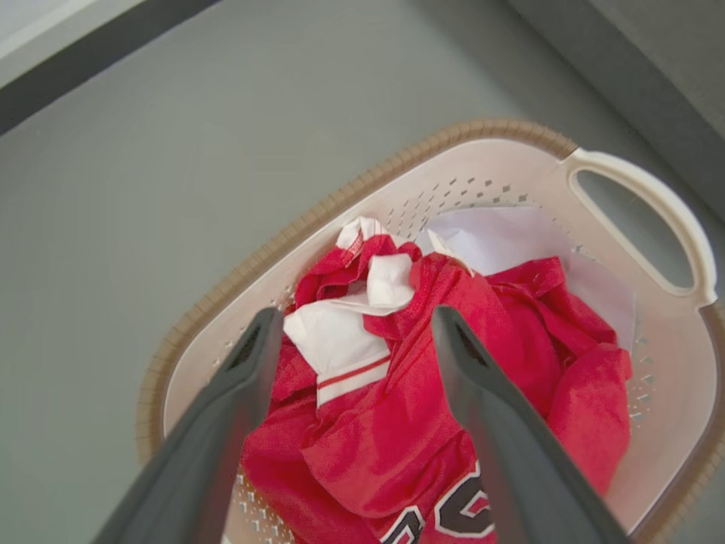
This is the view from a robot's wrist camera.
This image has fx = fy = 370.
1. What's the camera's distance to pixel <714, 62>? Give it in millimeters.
about 261 mm
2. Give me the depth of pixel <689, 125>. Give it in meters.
about 0.302 m
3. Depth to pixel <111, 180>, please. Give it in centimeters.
about 35.4 cm
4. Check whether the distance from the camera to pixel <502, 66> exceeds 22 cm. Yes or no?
yes
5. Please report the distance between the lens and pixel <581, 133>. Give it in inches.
about 15.8 in
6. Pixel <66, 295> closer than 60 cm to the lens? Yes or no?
yes
